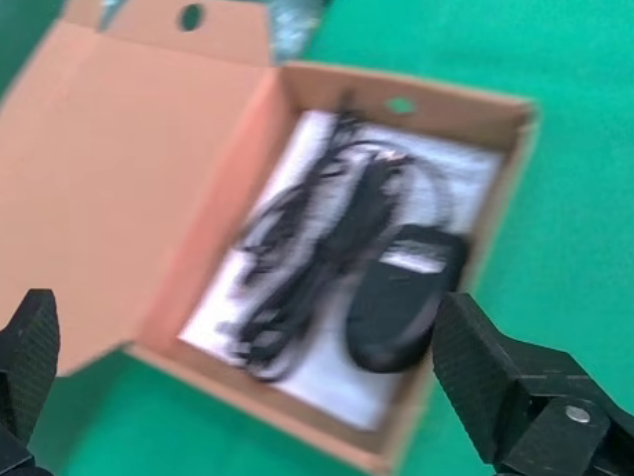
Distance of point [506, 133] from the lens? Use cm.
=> 42.0 cm
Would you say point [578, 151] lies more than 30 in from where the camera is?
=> No
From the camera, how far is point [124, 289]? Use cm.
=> 38.7 cm
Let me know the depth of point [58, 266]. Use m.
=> 0.405 m
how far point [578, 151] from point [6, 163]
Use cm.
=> 41.9 cm
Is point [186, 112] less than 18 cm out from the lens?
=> No
